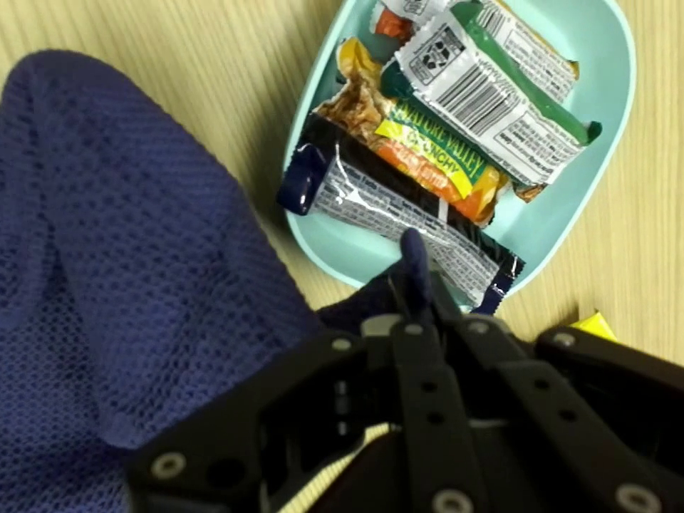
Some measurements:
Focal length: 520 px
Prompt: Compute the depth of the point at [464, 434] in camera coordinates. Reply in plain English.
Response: I'd estimate 8.4 cm.

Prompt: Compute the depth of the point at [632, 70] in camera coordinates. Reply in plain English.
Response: I'd estimate 28.7 cm.

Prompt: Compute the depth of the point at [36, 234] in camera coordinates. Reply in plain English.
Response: I'd estimate 20.6 cm.

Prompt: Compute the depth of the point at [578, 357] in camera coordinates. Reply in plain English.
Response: I'd estimate 11.7 cm.

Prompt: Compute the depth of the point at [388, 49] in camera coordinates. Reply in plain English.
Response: I'd estimate 24.7 cm.

